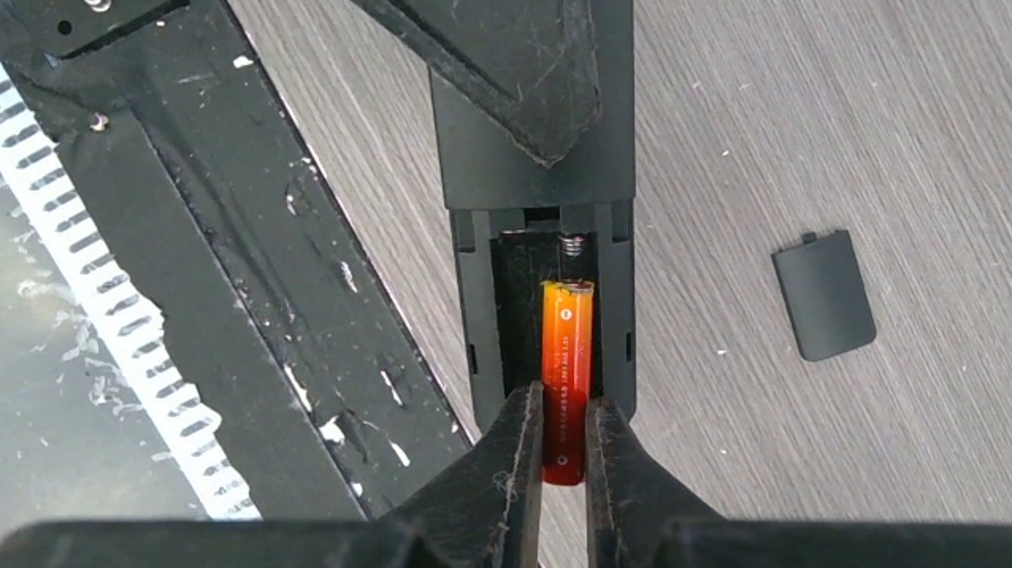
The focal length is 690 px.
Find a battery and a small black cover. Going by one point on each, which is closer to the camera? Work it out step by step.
Battery: pixel (567, 294), depth: about 13.4 cm
Small black cover: pixel (824, 292), depth: about 32.8 cm
Depths: 13.4 < 32.8
Closer: battery
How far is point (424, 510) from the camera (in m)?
0.08
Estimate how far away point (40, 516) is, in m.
0.33
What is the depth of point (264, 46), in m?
0.31
